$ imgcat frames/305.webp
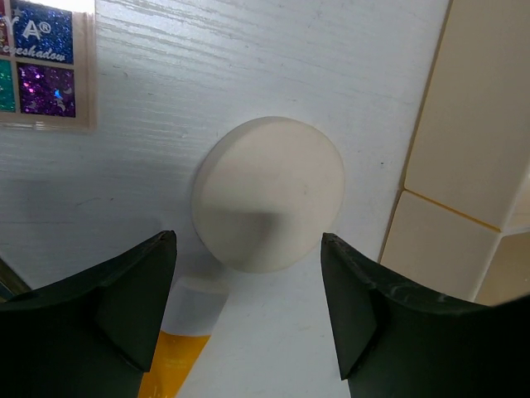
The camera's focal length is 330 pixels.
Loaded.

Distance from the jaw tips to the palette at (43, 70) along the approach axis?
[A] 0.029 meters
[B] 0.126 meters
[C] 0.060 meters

[A] 0.029 meters

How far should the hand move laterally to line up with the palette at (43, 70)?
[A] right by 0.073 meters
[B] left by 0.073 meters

[B] left by 0.073 meters

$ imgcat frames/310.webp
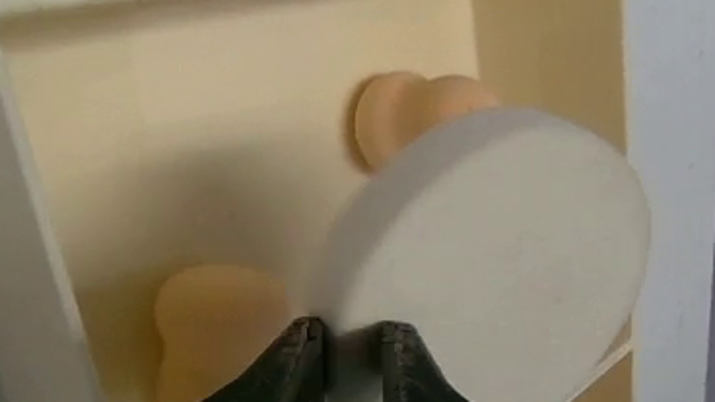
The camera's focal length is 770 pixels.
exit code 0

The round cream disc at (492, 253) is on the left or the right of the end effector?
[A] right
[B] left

[A] right

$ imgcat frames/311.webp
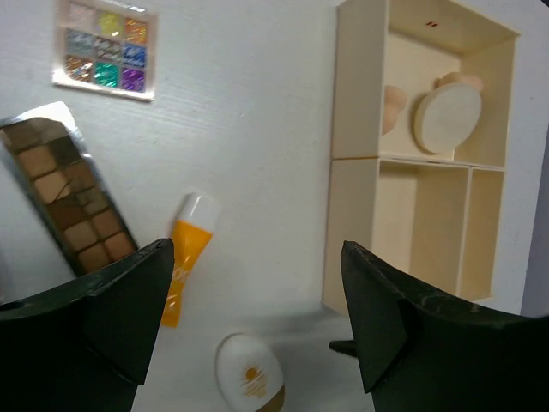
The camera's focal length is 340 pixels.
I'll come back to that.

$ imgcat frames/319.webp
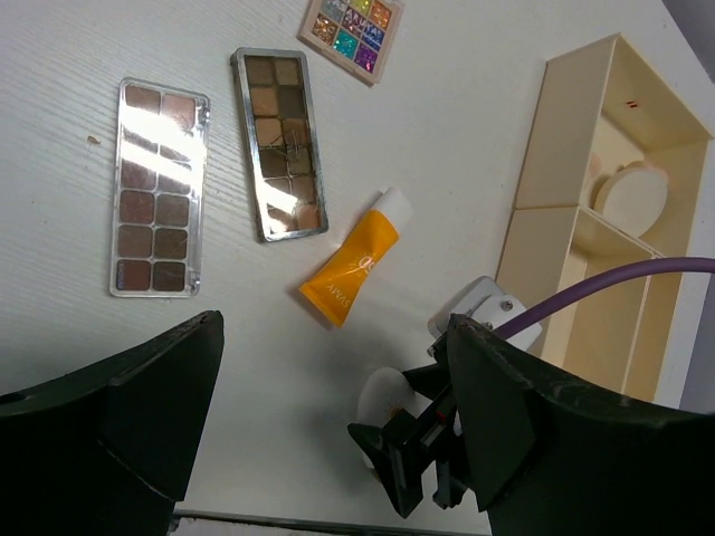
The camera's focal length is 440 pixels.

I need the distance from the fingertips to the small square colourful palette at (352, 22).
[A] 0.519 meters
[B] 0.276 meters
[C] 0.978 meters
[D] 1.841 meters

[B] 0.276 meters

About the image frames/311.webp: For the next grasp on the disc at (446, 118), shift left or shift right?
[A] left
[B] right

[B] right

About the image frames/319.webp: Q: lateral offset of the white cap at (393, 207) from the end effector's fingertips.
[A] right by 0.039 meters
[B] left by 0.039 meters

[A] right by 0.039 meters

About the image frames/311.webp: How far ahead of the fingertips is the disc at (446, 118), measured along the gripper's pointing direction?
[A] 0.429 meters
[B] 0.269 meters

[B] 0.269 meters

